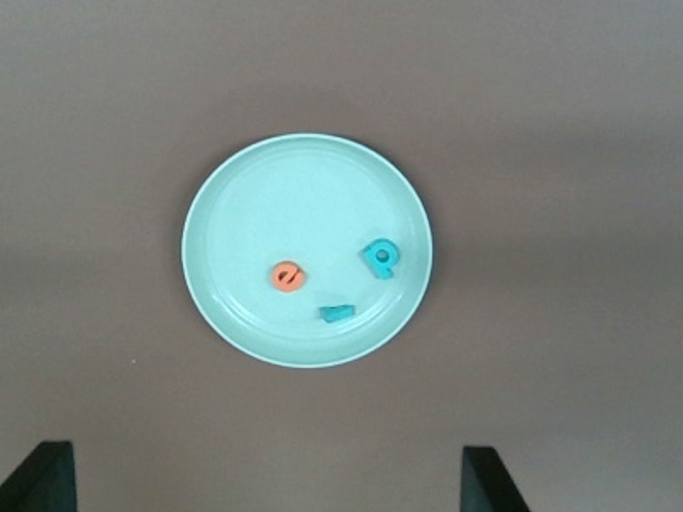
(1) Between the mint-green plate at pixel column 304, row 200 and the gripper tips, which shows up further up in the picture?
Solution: the mint-green plate at pixel column 304, row 200
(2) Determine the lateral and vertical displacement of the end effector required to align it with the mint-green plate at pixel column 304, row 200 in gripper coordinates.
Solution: 0.3 cm right / 3.4 cm up
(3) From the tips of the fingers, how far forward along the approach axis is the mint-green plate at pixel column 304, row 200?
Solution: 37.1 cm
